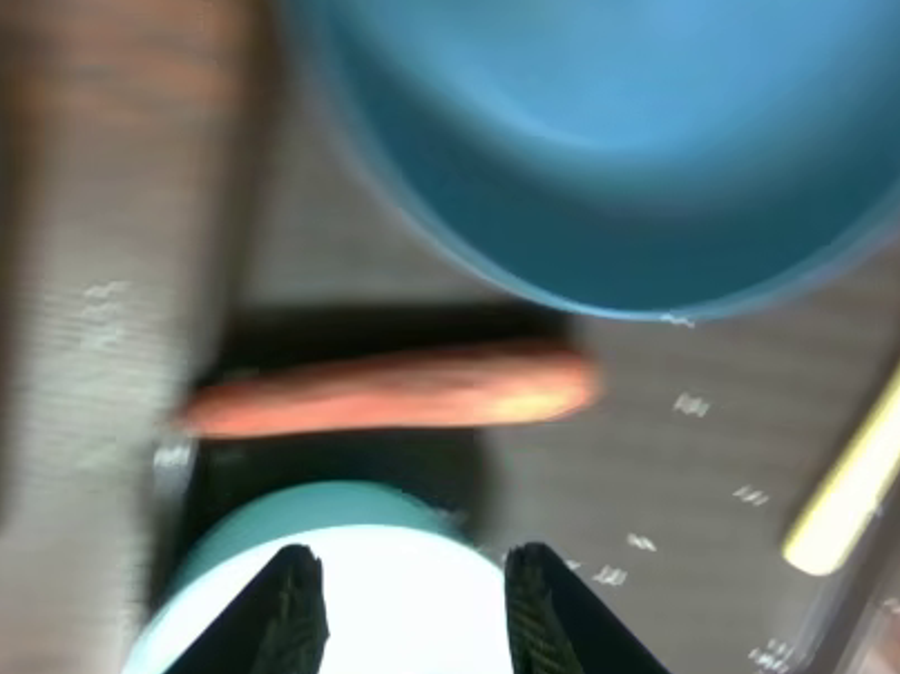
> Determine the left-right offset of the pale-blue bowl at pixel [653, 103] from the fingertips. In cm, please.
That's 7.7 cm right.
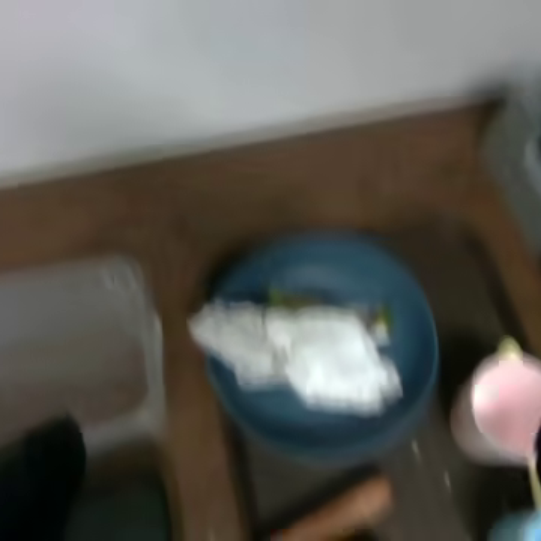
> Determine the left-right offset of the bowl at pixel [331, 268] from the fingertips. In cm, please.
That's 2.0 cm right.
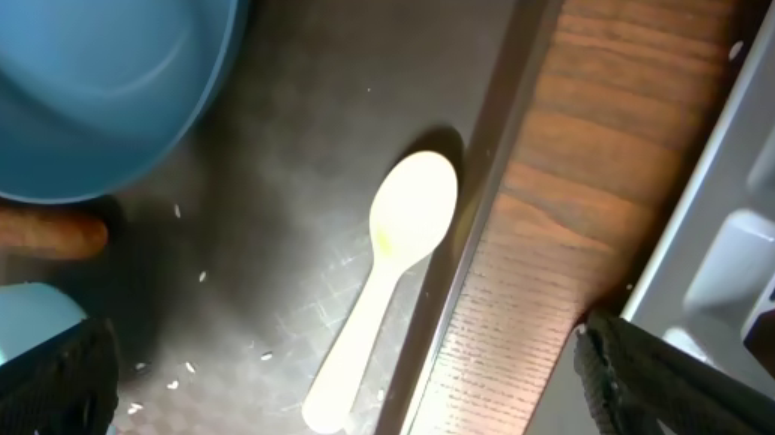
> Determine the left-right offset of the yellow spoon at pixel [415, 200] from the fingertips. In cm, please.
That's 3.1 cm right.
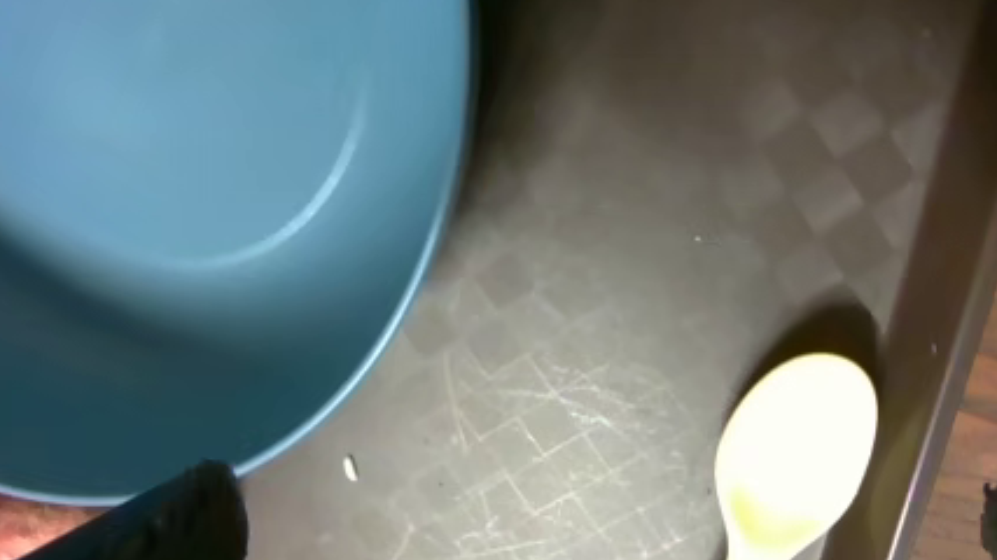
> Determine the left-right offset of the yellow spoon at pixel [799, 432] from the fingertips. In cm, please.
That's 4.4 cm right.
